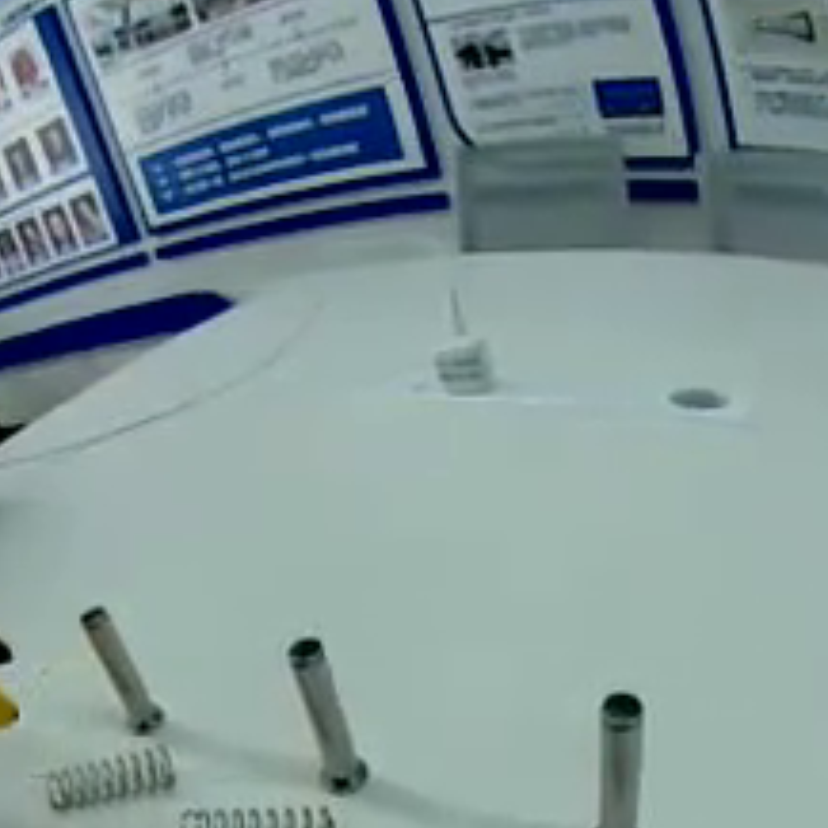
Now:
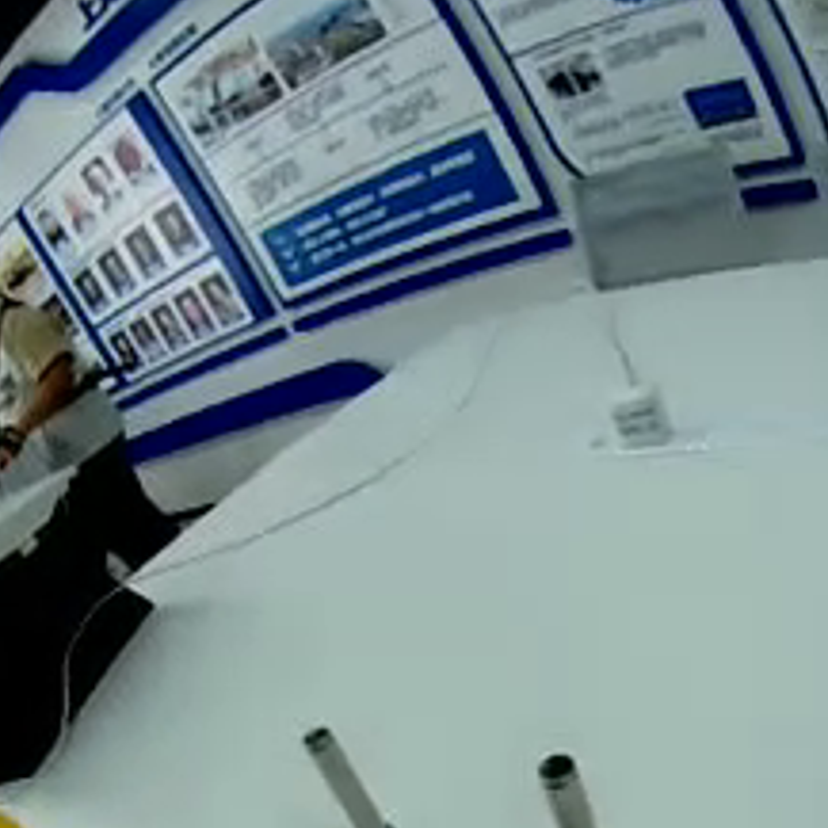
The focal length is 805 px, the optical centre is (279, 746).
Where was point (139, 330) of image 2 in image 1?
[2, 240]
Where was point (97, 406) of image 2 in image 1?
out of view
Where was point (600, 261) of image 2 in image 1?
[472, 226]
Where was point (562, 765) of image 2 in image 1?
[311, 647]
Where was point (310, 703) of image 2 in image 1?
[97, 593]
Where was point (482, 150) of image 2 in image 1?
[377, 106]
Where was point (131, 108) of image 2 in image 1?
[38, 21]
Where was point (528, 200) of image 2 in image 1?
[412, 159]
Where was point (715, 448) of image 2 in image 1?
[532, 402]
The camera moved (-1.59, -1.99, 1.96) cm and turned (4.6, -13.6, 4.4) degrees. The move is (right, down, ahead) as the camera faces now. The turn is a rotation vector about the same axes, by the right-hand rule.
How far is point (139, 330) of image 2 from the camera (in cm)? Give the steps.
Match in image 1: (2, 240)
Lens distortion: too large to triangulate
Depth by eye ≈ 324.6 cm
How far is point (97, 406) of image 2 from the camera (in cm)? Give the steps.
Match in image 1: out of view, so can't triangulate
Depth by eye ≈ 232.0 cm
